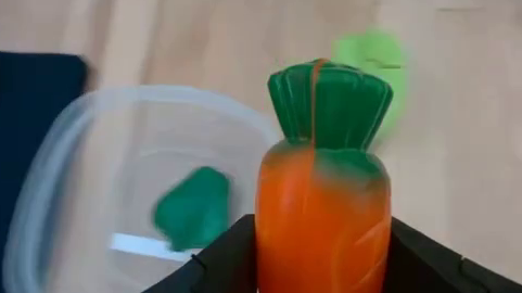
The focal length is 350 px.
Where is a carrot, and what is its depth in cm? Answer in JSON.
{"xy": [323, 186], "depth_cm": 7.7}
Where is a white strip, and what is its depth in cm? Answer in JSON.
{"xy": [130, 243], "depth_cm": 25.3}
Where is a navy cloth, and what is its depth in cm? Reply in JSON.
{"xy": [24, 85], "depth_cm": 29.2}
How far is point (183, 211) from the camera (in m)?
0.210
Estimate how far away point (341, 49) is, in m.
0.248
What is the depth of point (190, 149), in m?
0.267
